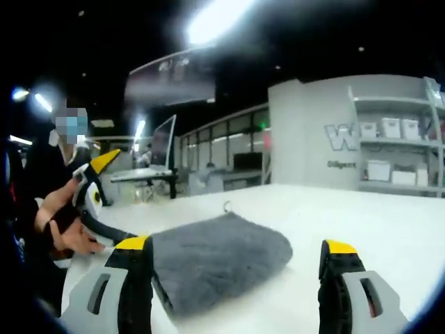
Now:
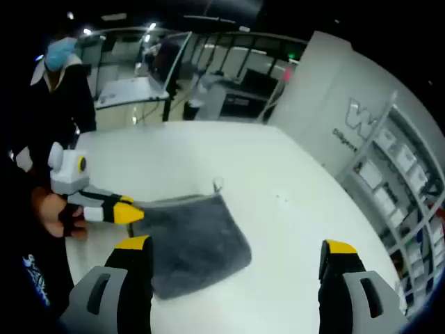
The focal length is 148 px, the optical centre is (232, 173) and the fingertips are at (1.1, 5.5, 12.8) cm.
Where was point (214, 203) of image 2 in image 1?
[227, 218]
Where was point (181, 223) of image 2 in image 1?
[195, 234]
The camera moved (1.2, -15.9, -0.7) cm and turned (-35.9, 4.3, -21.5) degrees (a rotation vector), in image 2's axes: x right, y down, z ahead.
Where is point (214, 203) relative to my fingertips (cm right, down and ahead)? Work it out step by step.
In image 1: (227, 218)
Lens distortion: small
With the camera's turn undone = (227, 218) rotated by (35.9, -4.3, 21.5) degrees = (217, 117)
Parallax in y = 117 − 203 = -86 px
Pixels from centre = 117 − 173 = -56 px
Depth = (focal length × move down − pixels from centre × move ahead) ÷ parallax = (148 × (-15.9) − (-56) × (-0.7)) ÷ (-86) = (-2353.2 − 39.2) ÷ (-86) = -2392.4 ÷ (-86) = 27.8 cm
Right of the camera = (x − centre x) × depth ÷ focal length = (214 − 232) × 27.8 ÷ 148 = -3.4 cm
Down from the camera = (y − centre y) × depth ÷ focal length = (203 − 173) × 27.8 ÷ 148 = 5.6 cm
From the fingertips = (right, down, depth) − fingertips = (-3.4, 5.6, 27.8) − (1.1, 5.5, 12.8) = (-4.5, 0.1, 15.0) cm
Is that point where the fingertips would close? no
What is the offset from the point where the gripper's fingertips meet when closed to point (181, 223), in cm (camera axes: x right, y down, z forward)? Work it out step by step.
In image 1: (195, 234)
Lens distortion: small
With the camera's turn undone = (195, 234) rotated by (35.9, -4.3, 21.5) degrees = (182, 120)
Parallax in y = 120 − 223 = -103 px
Pixels from centre = 120 − 173 = -53 px
Depth = (focal length × move down − pixels from centre × move ahead) ÷ parallax = (148 × (-15.9) − (-53) × (-0.7)) ÷ (-103) = (-2353.2 − 37.1) ÷ (-103) = -2390.3 ÷ (-103) = 23.2 cm
Right of the camera ≈ -8.8 cm
Down from the camera ≈ 8.5 cm
From the fingertips = (right, down, depth) − fingertips = (-8.8, 8.5, 23.2) − (1.1, 5.5, 12.8) = (-9.9, 3.0, 10.4) cm
Is that point where the fingertips would close? no
